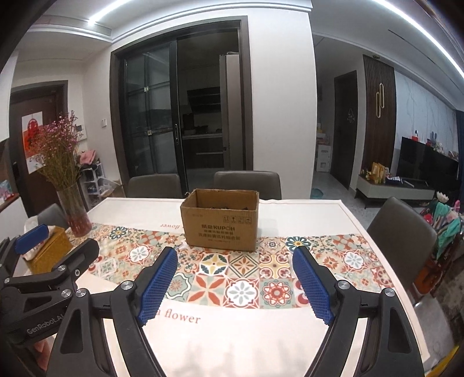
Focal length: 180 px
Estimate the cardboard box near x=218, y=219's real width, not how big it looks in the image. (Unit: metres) Close to 0.23 meters.
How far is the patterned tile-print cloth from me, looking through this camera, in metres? Roughly 0.45 meters.
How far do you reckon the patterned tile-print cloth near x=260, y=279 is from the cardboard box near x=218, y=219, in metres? About 0.21 meters apart.
